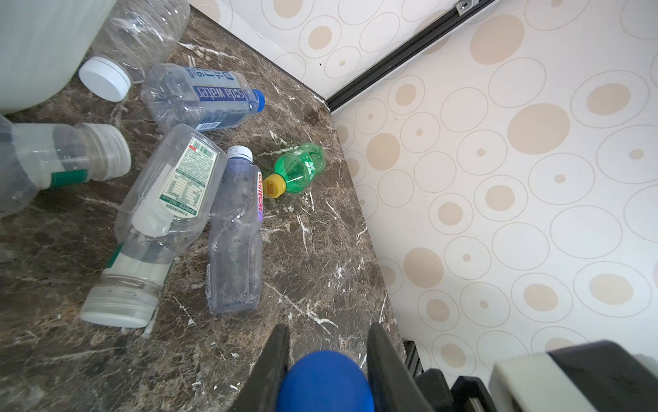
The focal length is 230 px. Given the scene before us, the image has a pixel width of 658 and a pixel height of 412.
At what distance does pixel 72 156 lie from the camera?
15.9 centimetres

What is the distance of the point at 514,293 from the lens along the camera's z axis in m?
0.541

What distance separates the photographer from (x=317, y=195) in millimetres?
485

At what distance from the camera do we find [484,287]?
57.2 centimetres

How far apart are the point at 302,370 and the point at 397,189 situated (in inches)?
25.46

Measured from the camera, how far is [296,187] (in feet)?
1.226

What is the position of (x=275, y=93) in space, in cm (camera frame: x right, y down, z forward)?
(-10.6, -21.8, 48.0)

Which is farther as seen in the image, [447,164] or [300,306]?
[447,164]

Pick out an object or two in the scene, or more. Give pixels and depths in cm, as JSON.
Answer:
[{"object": "blue cap", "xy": [326, 378], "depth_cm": 7.2}, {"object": "green bottle", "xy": [299, 169], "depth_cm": 36.3}]

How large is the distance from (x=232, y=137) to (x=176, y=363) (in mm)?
264

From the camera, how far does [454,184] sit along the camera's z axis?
1.969ft

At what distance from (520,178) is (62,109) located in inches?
29.59

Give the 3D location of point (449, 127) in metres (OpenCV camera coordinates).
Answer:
(0.322, -0.192, 0.603)

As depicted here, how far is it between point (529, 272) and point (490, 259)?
0.251ft

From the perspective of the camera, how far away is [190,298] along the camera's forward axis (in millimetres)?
229

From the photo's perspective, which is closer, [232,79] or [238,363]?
[238,363]

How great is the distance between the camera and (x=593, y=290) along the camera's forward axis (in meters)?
0.474

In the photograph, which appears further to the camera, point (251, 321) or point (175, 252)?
point (251, 321)
